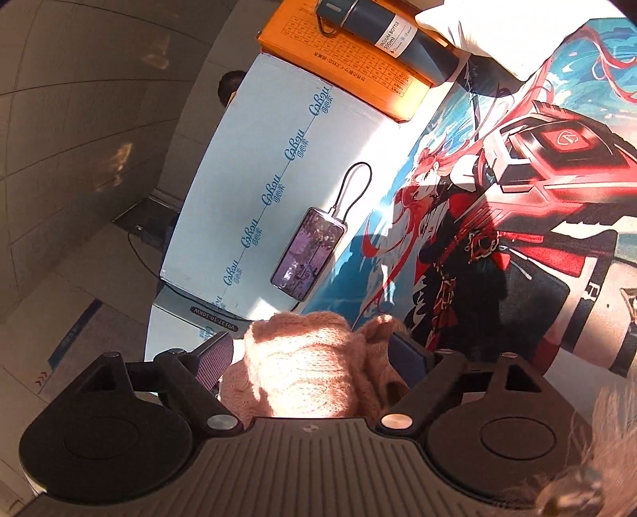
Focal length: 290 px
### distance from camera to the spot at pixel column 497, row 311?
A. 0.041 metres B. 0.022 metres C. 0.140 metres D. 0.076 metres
C.

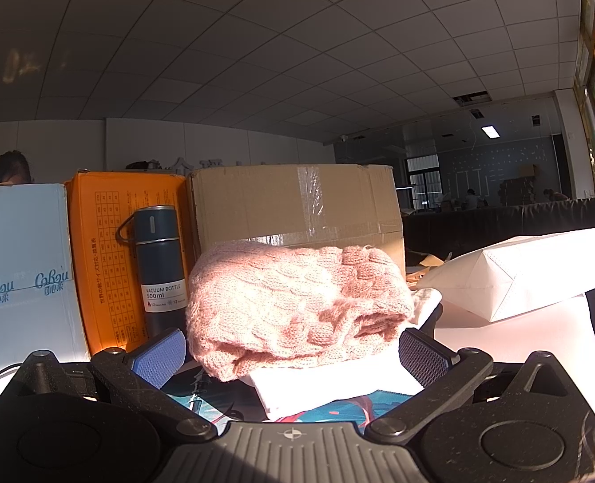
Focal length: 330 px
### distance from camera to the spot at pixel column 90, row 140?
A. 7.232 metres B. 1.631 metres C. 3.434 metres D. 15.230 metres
C.

